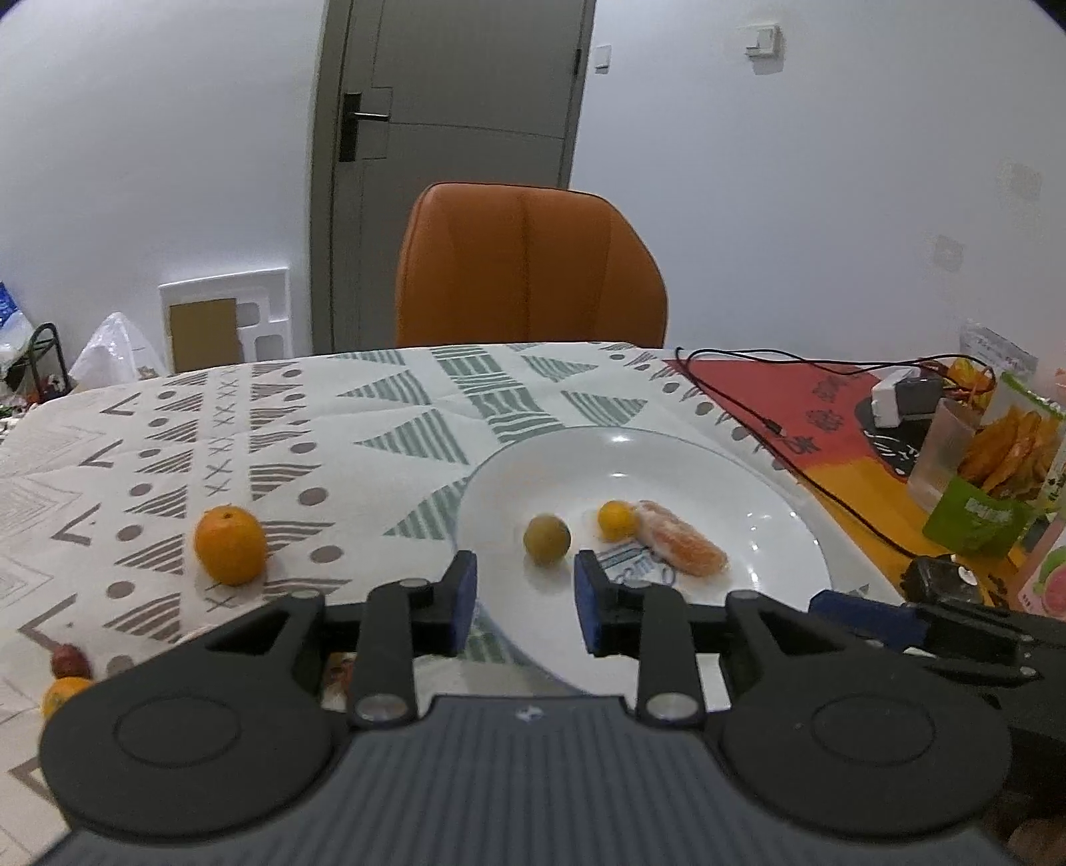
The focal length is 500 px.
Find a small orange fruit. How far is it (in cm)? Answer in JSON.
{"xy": [617, 520], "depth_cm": 28.1}
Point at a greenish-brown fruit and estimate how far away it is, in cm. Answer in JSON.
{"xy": [547, 540], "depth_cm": 25.3}
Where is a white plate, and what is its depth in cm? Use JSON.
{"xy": [667, 460], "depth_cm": 32.2}
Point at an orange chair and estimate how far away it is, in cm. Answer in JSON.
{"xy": [530, 267], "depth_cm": 78.0}
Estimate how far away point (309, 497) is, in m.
0.281
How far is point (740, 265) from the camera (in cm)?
100.0
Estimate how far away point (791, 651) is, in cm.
7.8
